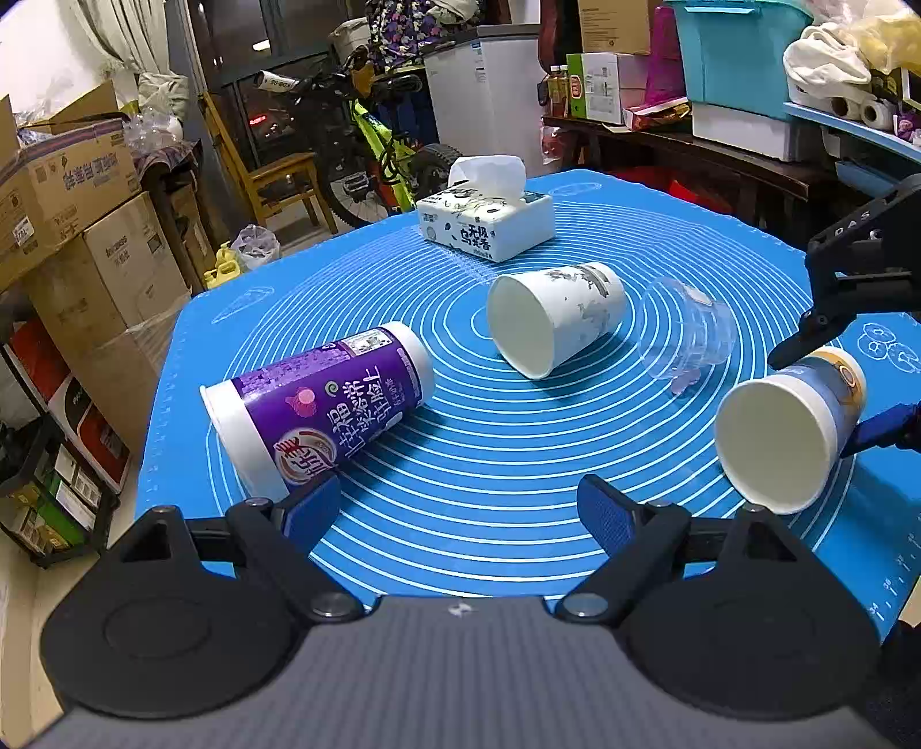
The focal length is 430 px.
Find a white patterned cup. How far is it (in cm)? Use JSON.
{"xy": [553, 317], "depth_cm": 24.0}
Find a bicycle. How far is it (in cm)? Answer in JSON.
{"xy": [369, 144], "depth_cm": 126.7}
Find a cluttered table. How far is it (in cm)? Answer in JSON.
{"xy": [768, 171], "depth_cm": 58.9}
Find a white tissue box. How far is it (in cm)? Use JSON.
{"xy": [490, 222], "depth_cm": 38.9}
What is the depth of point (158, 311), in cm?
87.5
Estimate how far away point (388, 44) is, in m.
1.610
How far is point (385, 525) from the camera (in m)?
0.211
